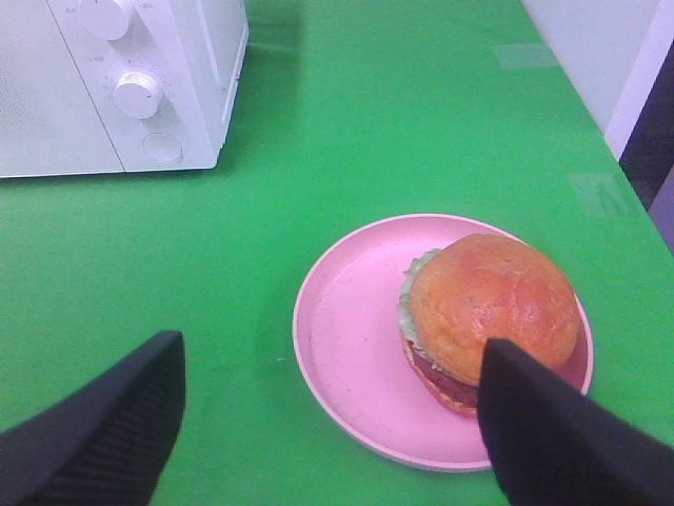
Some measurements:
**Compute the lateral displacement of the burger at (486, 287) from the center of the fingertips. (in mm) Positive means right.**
+92

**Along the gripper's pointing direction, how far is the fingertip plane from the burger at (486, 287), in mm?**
179

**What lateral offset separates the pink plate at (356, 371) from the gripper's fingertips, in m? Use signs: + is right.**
+0.018

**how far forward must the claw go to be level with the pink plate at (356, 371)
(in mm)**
222

